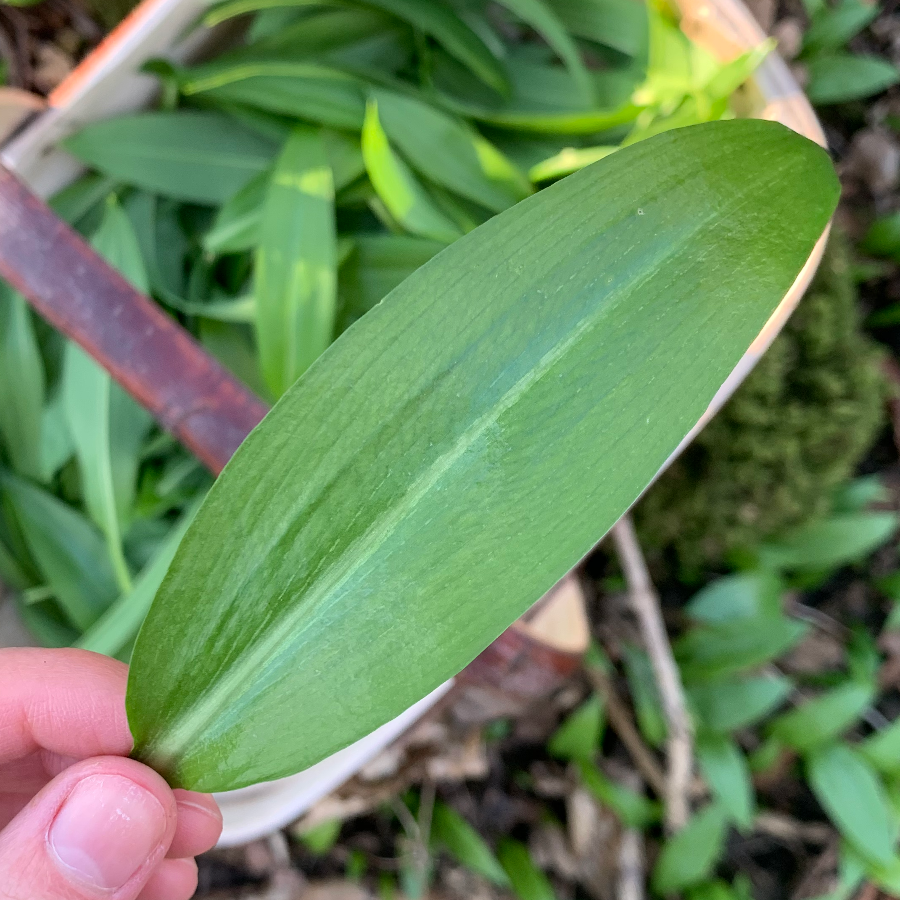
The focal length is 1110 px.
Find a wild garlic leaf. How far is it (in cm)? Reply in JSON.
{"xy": [463, 447], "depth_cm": 16.3}
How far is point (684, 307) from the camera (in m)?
0.162
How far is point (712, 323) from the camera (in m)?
0.162
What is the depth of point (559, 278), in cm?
16.3
